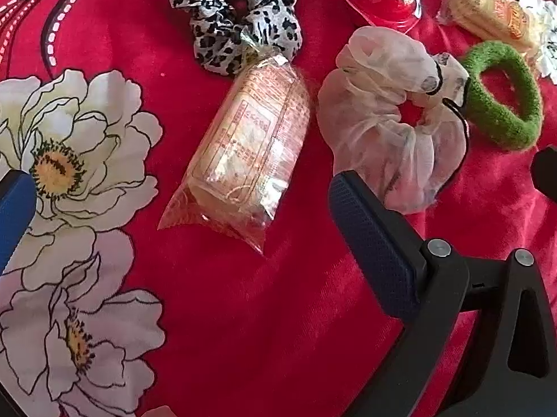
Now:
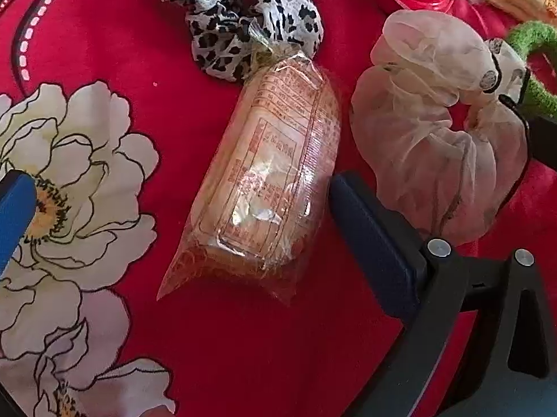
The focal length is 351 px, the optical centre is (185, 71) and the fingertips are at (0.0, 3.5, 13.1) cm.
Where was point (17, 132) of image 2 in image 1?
[45, 107]
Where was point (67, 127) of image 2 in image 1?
[87, 105]
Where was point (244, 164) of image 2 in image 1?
[228, 132]
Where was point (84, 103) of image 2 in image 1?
[101, 87]
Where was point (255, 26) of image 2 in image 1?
[246, 32]
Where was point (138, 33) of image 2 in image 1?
[149, 32]
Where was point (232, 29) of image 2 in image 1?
[227, 33]
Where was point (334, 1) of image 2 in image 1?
[314, 15]
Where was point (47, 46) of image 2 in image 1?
[71, 39]
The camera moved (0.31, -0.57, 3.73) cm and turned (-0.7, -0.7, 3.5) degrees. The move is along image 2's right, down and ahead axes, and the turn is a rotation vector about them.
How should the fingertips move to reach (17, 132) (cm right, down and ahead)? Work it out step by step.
Same point in image 1: (45, 107)
Lens distortion: too large to triangulate
Depth by eye ~ 14.6 cm
Right of the camera ~ -7.7 cm
Down from the camera ~ 2.8 cm
Offset = (right, down, depth) - fingertips = (-7.7, 2.8, 14.6) - (0.0, 3.5, 13.1) = (-7.7, -0.7, 1.5) cm
Between the fingers? no
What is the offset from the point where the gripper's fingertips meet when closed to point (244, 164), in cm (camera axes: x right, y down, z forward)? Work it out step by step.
Same point in image 1: (228, 132)
Lens distortion: small
Without the rotation = (228, 132) rotated by (0.7, 0.7, -3.5) degrees = (236, 125)
Parallax in y = 125 - 164 = -39 px
Pixels from centre = 125 - 71 = 54 px
Depth = (focal length * move down - pixels from centre * move ahead) / parallax = (351 * (-0.57) - 54 * 3.73) / (-39) = (-200.07 - 201.42) / (-39) = -401.49 / (-39) = 10.3 cm
Right of the camera = (x - centre x) * depth / focal length = (244 - 185) * 10.3 / 351 = 1.7 cm
Down from the camera = (y - centre y) * depth / focal length = (164 - 71) * 10.3 / 351 = 2.7 cm
Offset = (right, down, depth) - fingertips = (1.7, 2.7, 10.3) - (0.0, 3.5, 13.1) = (1.7, -0.8, -2.8) cm
Between the fingers? maybe
